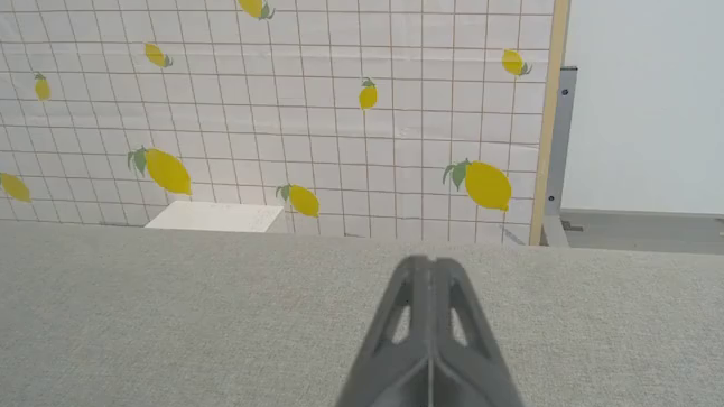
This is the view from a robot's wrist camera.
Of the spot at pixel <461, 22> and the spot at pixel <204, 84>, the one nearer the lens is the spot at pixel <461, 22>.
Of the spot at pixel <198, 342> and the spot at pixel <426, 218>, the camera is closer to the spot at pixel <198, 342>.
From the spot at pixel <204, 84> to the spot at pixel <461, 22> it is 0.448 m.
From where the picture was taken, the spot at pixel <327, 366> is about 0.325 m away.
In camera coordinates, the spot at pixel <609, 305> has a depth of 0.368 m.
